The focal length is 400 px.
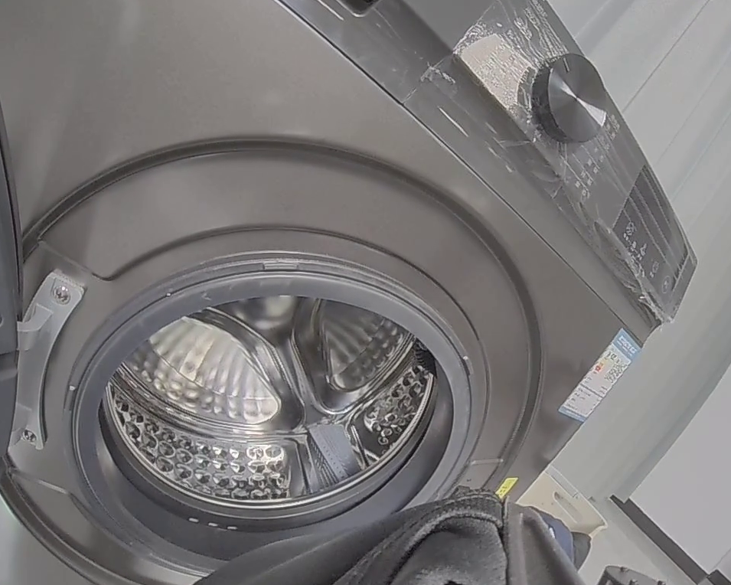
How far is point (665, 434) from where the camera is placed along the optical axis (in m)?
1.860

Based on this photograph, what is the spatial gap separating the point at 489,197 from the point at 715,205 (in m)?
1.552

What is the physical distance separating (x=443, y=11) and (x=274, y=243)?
16.3 centimetres

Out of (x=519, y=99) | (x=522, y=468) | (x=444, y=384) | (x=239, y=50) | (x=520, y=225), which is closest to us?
(x=239, y=50)

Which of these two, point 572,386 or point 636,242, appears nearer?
point 636,242

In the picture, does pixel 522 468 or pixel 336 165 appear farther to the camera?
pixel 522 468

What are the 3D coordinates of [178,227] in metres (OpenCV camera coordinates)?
(-0.107, -0.036, 0.226)

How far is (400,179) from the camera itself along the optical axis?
24.0cm

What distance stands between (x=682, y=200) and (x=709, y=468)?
1777 mm

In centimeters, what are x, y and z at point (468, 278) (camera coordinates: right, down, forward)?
(7.6, -1.1, 28.7)

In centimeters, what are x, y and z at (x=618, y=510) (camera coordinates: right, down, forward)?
(151.1, 141.8, 194.1)

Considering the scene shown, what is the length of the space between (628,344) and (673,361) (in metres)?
1.658

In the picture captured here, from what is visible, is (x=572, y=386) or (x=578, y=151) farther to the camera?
(x=572, y=386)

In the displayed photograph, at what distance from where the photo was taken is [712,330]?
150.7cm

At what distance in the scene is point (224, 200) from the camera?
0.740 feet

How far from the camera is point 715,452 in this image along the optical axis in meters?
1.629

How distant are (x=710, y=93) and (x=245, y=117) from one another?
1.478 m

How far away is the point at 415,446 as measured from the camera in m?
0.402

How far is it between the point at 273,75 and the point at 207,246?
10.1 cm

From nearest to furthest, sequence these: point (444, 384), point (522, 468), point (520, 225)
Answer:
point (520, 225) < point (444, 384) < point (522, 468)

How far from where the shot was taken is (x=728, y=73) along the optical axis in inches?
34.03

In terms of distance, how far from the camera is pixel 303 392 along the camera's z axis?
645 millimetres

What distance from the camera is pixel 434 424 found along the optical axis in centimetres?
37.0
